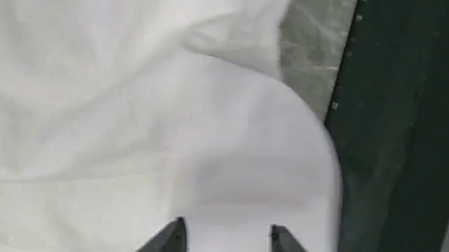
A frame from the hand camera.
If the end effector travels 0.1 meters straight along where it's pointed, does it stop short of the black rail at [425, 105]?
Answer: yep
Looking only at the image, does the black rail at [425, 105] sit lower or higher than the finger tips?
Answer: higher
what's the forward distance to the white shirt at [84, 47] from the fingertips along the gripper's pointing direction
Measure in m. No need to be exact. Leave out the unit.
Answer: 0.17
